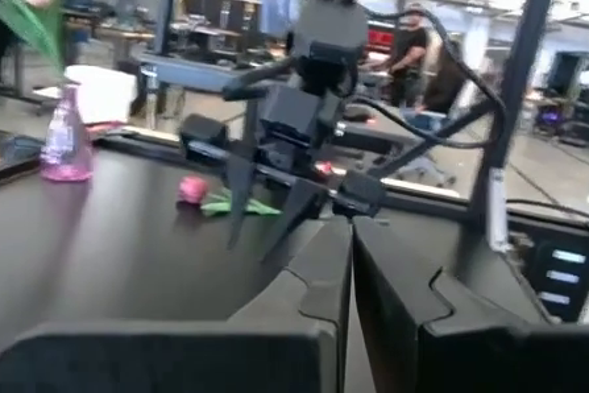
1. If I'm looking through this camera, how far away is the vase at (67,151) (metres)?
0.622
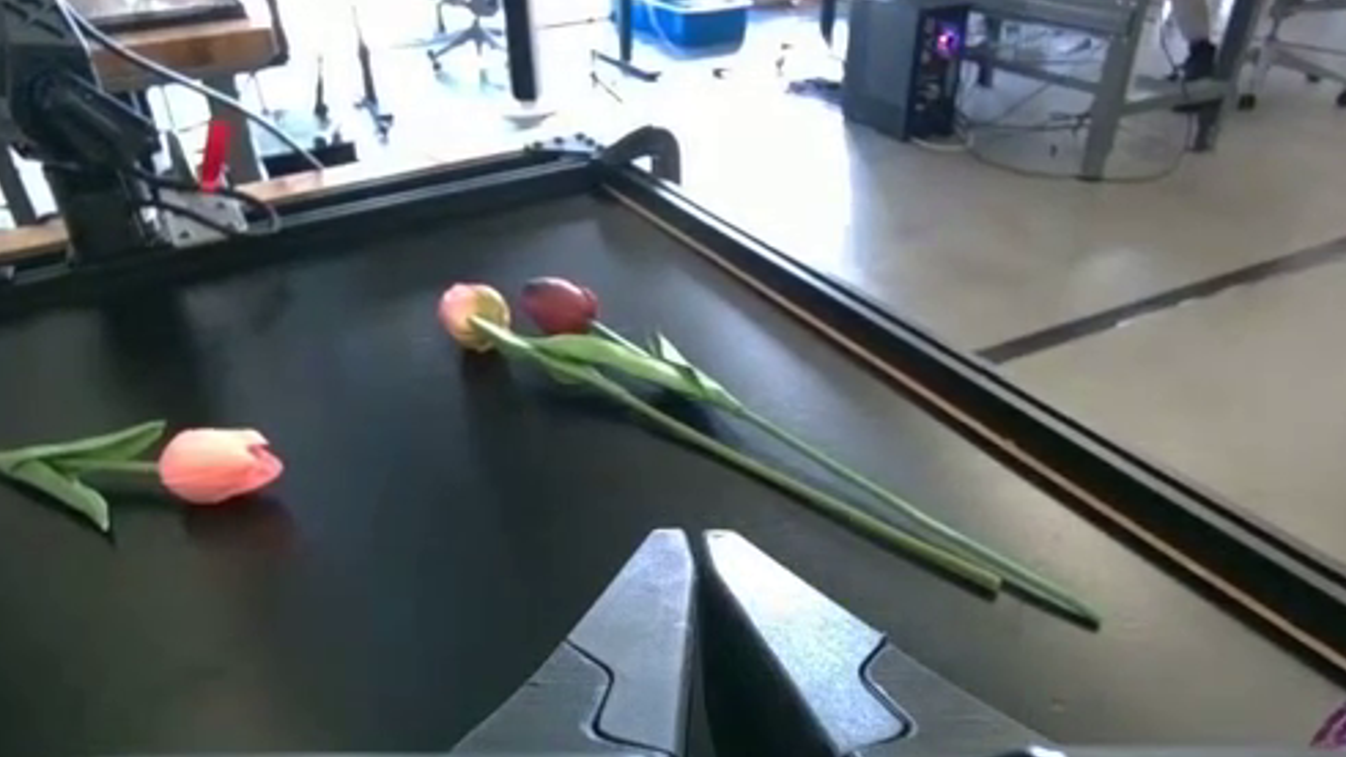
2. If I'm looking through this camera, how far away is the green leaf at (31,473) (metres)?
0.407
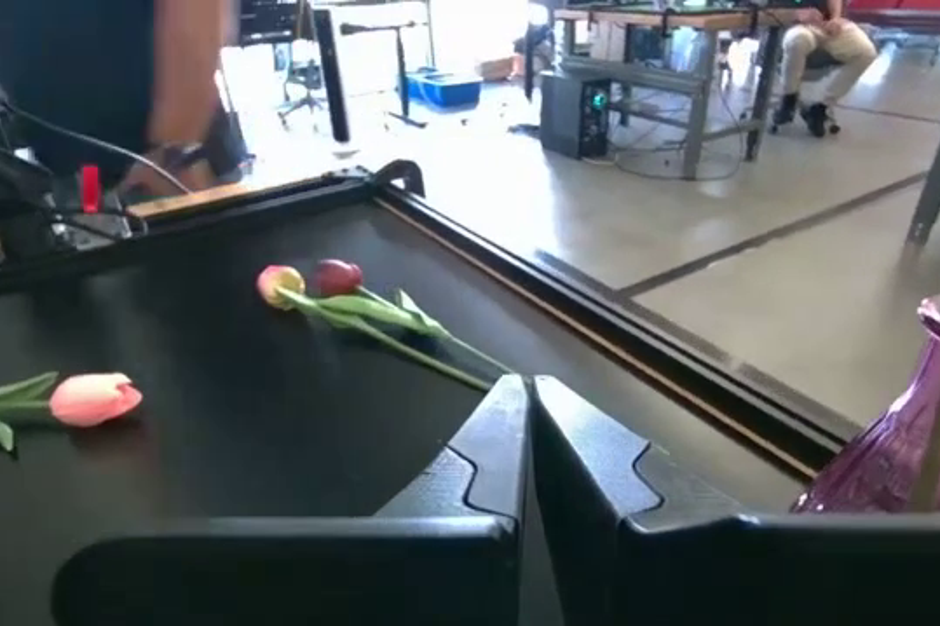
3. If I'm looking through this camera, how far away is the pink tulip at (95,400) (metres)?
0.353
